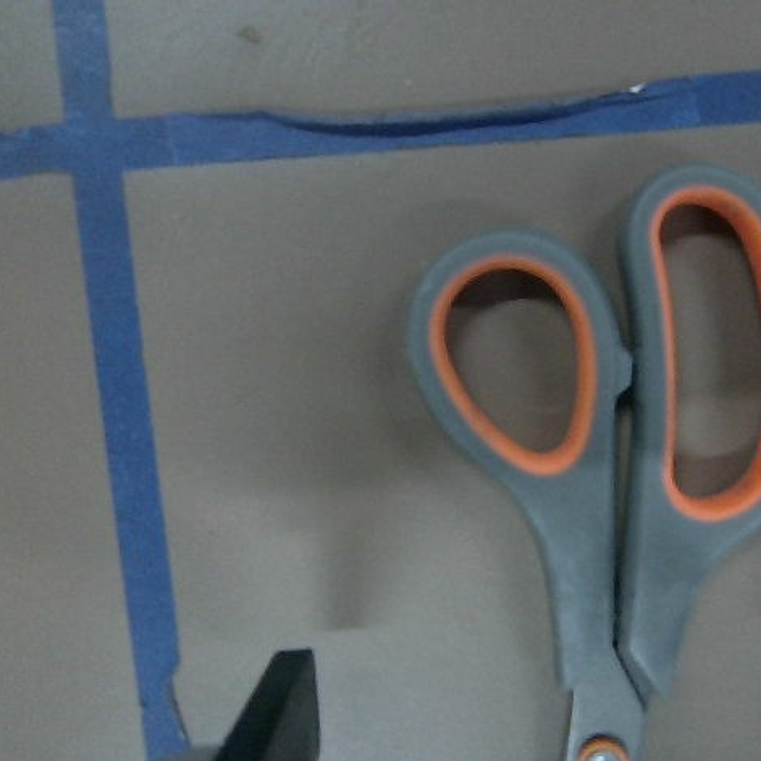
sideways move to the scissors at pixel column 621, row 606	16 mm to the right
Tool tip up/down in camera frame to the scissors at pixel column 621, row 606	up
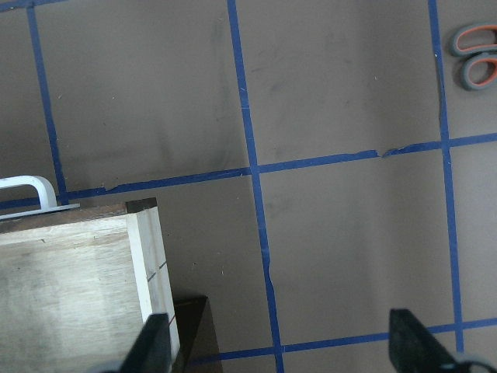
sideways move to the scissors at pixel column 484, row 54	263 mm to the right
Tool tip up/down in camera frame to the scissors at pixel column 484, row 54	up
